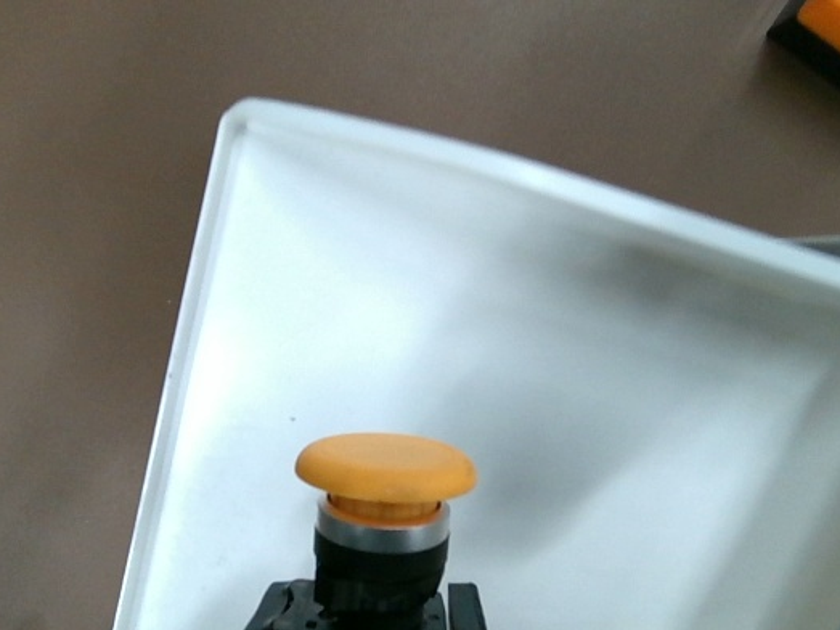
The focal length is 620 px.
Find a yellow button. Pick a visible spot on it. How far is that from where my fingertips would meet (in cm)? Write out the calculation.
Where the fingertips would meet: at (372, 614), depth ≈ 16.4 cm
Yellow button: at (362, 470), depth ≈ 13.3 cm
Ahead = object depth - fingertip depth = 13.3 - 16.4 = -3.1 cm
Right of the fingertips ≈ 0.0 cm
Down from the fingertips ≈ -4.2 cm
Straight-line distance = √(ahead² + right² + down²) = √((-3.1)² + 0.0² + (-4.2)²) = 5.2 cm
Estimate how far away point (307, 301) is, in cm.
19.2
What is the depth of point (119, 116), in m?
0.38
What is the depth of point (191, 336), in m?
0.19
